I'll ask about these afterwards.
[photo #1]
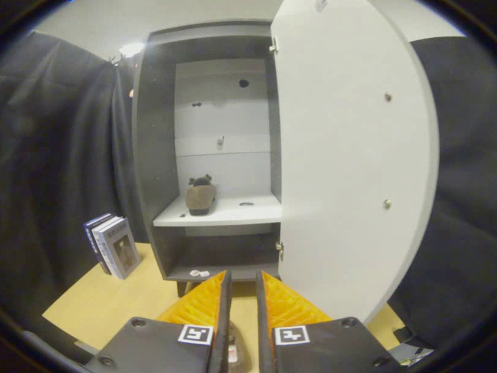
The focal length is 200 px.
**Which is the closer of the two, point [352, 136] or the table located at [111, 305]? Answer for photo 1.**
point [352, 136]

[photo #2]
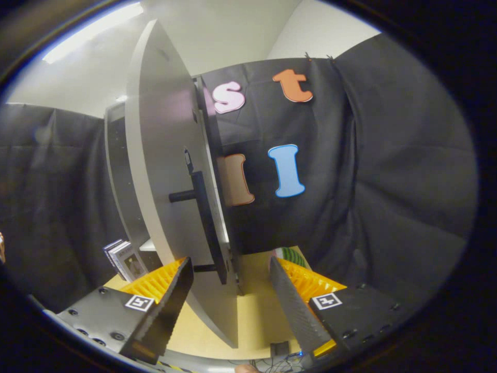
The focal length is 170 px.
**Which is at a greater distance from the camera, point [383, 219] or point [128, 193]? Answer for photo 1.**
point [128, 193]

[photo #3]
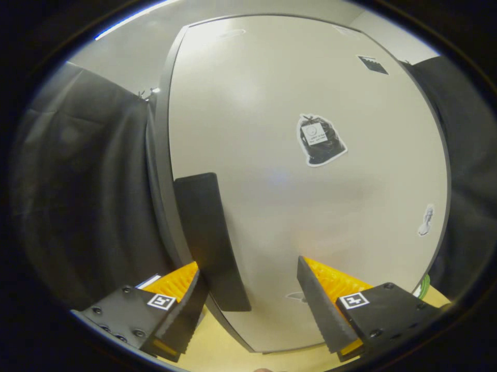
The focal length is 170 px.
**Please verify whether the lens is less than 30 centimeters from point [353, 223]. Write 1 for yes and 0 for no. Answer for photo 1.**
1

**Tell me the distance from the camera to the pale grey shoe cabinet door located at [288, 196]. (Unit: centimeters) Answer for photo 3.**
14.8 centimeters

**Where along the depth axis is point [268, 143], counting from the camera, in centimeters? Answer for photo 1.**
69.7 centimeters

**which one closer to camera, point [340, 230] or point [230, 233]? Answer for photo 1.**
point [340, 230]

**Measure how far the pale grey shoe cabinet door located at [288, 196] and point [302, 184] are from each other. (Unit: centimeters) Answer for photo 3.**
1.7 centimeters

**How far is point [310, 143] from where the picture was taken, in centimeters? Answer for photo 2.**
81.7 centimeters

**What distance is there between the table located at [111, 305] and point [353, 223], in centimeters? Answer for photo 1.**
73.2 centimeters

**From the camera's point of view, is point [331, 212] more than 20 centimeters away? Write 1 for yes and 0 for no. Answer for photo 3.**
0

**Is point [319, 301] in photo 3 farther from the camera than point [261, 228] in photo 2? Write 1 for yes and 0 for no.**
0

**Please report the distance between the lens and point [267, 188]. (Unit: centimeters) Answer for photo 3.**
14.9 centimeters

